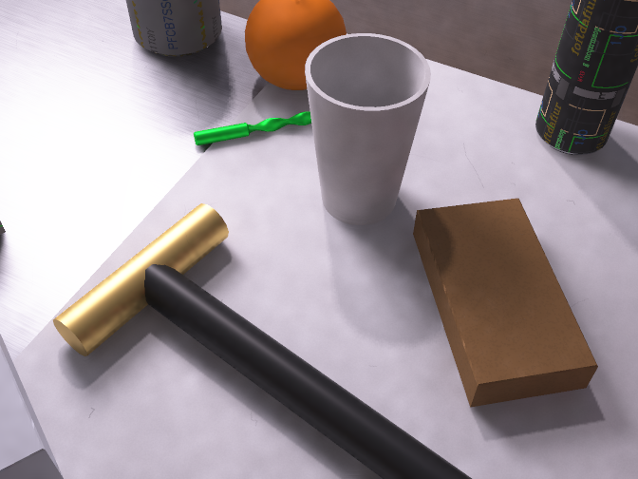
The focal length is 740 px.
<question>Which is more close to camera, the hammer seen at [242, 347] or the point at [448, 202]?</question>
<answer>hammer seen at [242, 347]</answer>
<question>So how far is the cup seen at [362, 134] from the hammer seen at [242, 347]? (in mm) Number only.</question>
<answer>133</answer>
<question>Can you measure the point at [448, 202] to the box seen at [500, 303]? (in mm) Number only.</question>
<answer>104</answer>
